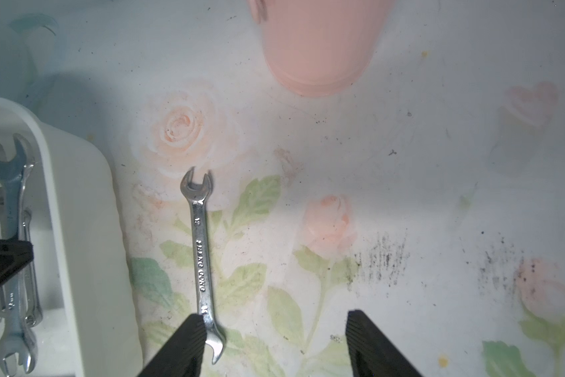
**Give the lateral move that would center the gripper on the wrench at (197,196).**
2.5 inches left

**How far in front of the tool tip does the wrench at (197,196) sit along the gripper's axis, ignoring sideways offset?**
4.2 inches

